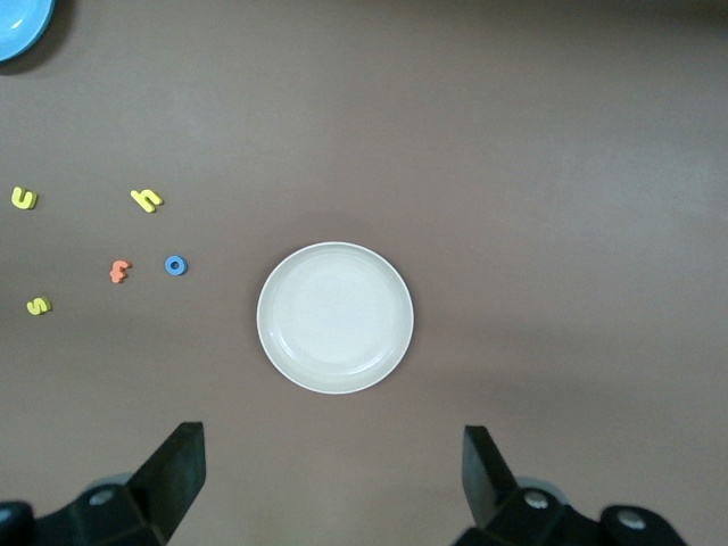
How far does the plate at (334, 304) sit to either side of the jaws? Answer: left: 2.7 centimeters
How much further along its pointing direction must the tool tip go to reach the level of the plate at (334, 304)? Answer: about 41.0 centimeters
